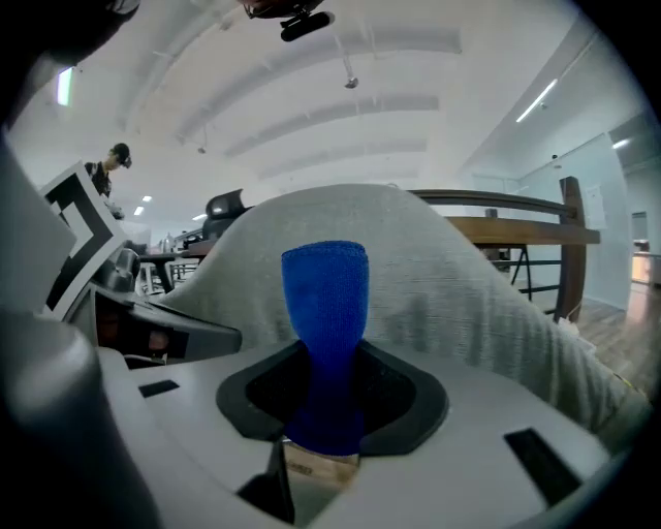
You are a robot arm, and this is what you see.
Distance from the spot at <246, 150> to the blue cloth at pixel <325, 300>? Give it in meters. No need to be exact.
4.8
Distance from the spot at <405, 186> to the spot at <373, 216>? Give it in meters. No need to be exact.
6.2
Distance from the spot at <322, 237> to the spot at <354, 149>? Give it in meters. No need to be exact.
4.6
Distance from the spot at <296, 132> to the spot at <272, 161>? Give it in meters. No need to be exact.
1.3
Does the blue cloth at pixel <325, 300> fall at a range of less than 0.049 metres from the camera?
no
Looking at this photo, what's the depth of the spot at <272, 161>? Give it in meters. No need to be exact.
3.8
